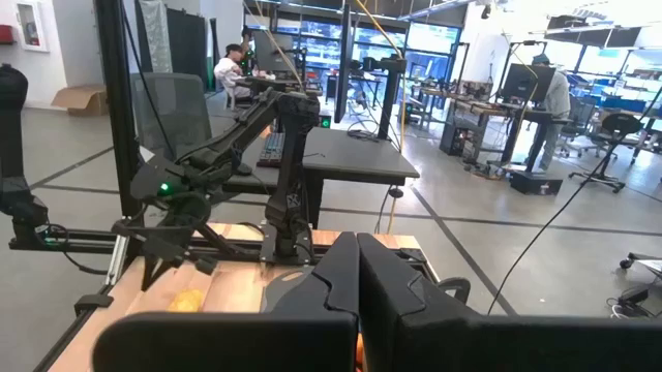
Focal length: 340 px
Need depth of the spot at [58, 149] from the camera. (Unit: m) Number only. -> 3.53
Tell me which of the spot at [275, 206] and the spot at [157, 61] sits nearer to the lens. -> spot at [275, 206]
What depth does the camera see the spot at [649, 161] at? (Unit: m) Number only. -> 5.77
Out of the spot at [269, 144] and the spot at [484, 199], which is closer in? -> spot at [269, 144]
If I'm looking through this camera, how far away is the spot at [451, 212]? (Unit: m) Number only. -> 3.39
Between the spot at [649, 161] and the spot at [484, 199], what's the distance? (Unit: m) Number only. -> 4.29
